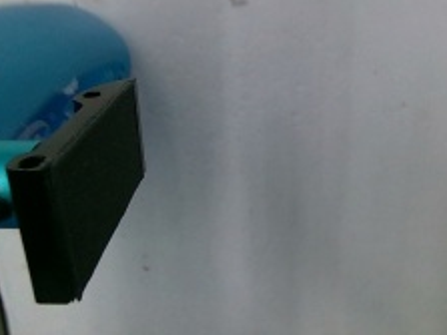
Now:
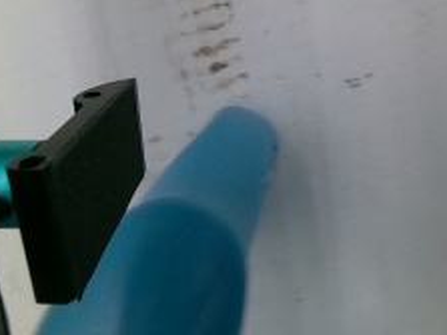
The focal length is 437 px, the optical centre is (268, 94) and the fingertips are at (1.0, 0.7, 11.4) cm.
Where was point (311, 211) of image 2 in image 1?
[171, 159]
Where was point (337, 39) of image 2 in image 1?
out of view
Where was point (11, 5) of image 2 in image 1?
out of view
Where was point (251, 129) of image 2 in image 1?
[101, 43]
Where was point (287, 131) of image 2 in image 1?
[147, 53]
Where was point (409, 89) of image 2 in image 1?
[308, 18]
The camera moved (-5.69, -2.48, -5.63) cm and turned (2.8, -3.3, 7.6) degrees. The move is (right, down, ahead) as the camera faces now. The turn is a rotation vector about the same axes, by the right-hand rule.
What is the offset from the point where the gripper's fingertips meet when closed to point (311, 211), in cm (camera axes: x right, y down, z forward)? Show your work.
Match in image 1: (171, 159)
Lens distortion: small
With the camera's turn undone = (171, 159) rotated by (-2.8, 3.3, -7.6) degrees = (207, 191)
Shift in x = 207 - 311 = -104 px
Pixels from centre = 207 - 268 = -61 px
Depth = (focal length * move right - pixels from centre * move ahead) / shift = (437 * (-5.69) - (-61) * (-5.63)) / (-104) = (-2486.53 - 343.43) / (-104) = -2829.96 / (-104) = 27.2 cm
Right of the camera = (x - centre x) * depth / focal length = (311 - 268) * 27.2 / 437 = 2.7 cm
Down from the camera = (y - centre y) * depth / focal length = (211 - 94) * 27.2 / 437 = 7.3 cm
From the fingertips = (right, down, depth) - fingertips = (2.7, 7.3, 27.2) - (1.0, 0.7, 11.4) = (1.7, 6.6, 15.8) cm
Between the fingers? no
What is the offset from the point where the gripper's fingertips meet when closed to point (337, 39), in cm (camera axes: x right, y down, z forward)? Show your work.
Match in image 1: out of view, so can't triangulate
Estimated depth ≈ 25.1 cm
Right of the camera = (x - centre x) * depth / focal length = (337 - 268) * 25.1 / 437 = 4.0 cm
Down from the camera = (y - centre y) * depth / focal length = (39 - 94) * 25.1 / 437 = -3.2 cm
From the fingertips = (right, down, depth) - fingertips = (4.0, -3.2, 25.1) - (1.0, 0.7, 11.4) = (3.0, -3.9, 13.7) cm
Between the fingers? no
